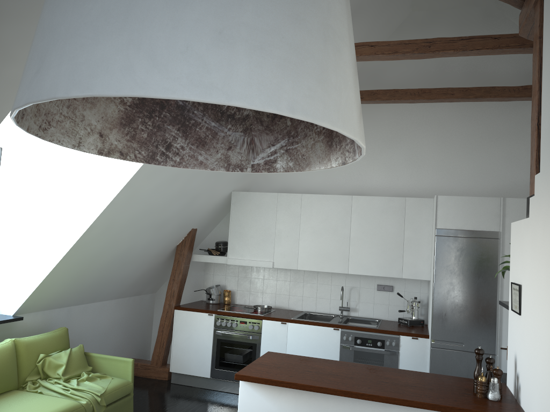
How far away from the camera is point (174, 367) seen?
5.65 m

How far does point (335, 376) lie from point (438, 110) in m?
3.86

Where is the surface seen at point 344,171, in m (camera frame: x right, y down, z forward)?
(0.88, -0.44, 6.05)

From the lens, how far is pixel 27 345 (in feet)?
13.2

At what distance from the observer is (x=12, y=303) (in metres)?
4.29

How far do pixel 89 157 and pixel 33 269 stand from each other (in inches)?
44.2

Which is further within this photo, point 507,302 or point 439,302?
point 439,302

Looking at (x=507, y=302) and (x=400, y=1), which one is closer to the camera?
(x=507, y=302)

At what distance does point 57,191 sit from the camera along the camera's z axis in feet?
14.0

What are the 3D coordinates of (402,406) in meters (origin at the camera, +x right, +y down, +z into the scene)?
(0.74, 1.16, 2.76)

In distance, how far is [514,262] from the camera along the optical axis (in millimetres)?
3094

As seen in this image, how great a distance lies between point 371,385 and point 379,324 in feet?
8.11

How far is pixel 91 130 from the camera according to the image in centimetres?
117

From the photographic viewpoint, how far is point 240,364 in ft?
17.8

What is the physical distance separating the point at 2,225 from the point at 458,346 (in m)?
4.53

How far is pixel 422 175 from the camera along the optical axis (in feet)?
18.9

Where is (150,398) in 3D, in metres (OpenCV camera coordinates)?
(-1.34, 2.07, 5.12)

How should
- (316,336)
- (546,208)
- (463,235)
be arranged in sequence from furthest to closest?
(316,336) > (463,235) > (546,208)

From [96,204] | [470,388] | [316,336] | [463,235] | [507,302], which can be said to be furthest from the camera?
[316,336]

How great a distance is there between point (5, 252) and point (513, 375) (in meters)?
4.24

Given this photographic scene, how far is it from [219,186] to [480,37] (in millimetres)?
3079

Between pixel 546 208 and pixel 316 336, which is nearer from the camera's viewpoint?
pixel 546 208

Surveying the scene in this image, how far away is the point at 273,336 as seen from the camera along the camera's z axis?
210 inches
